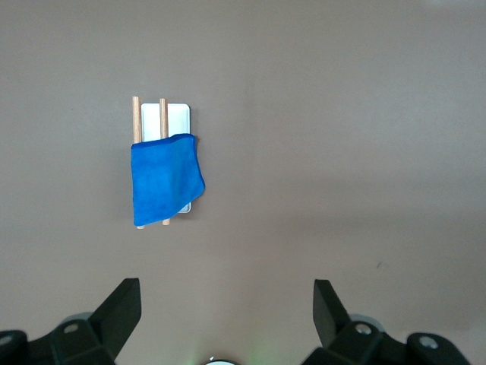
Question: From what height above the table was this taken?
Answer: 665 millimetres

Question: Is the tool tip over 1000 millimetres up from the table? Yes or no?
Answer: No

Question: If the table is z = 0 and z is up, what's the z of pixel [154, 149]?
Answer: 121 millimetres

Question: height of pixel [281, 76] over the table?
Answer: 0 millimetres

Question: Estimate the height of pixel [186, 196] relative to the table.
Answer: 52 millimetres

